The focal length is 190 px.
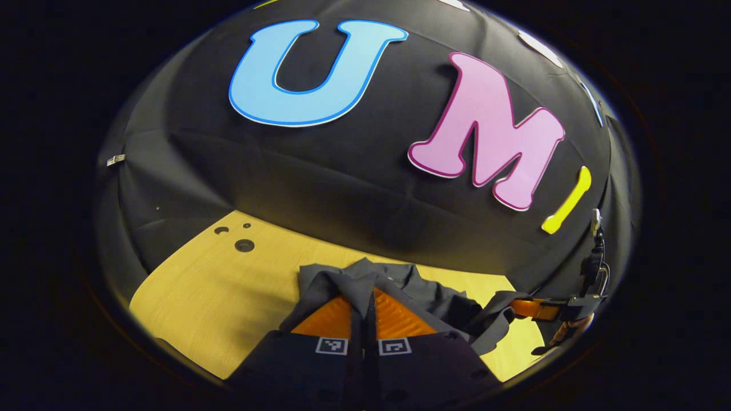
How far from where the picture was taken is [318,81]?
0.25m

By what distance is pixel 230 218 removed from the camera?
1.550 feet

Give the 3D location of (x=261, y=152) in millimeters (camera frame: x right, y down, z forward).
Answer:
(-225, -141, 333)

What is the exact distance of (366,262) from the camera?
467 mm

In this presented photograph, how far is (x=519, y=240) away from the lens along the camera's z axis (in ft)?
1.38

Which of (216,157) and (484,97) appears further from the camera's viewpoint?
(216,157)

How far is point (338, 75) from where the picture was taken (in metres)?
0.24

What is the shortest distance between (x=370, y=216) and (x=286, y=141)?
257mm

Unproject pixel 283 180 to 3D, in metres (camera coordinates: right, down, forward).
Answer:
(-0.183, -0.075, 0.378)

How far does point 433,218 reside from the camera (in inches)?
15.74

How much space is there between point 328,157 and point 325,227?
21.3 centimetres

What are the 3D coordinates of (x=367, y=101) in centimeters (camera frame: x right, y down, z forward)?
(0.4, -22.0, 27.5)

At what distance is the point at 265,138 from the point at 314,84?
15.9 centimetres

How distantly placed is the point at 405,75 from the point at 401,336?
1.301ft

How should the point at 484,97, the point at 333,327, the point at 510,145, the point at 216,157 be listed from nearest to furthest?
the point at 333,327 < the point at 484,97 < the point at 510,145 < the point at 216,157

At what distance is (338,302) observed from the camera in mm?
108

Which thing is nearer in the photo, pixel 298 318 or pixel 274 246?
pixel 298 318

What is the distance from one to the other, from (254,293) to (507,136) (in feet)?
2.15

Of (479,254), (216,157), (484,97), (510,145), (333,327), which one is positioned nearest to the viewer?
(333,327)

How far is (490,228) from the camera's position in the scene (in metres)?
0.40

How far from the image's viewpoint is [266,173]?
0.37 metres

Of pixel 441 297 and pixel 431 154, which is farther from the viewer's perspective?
pixel 441 297

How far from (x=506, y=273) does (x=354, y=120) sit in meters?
0.78
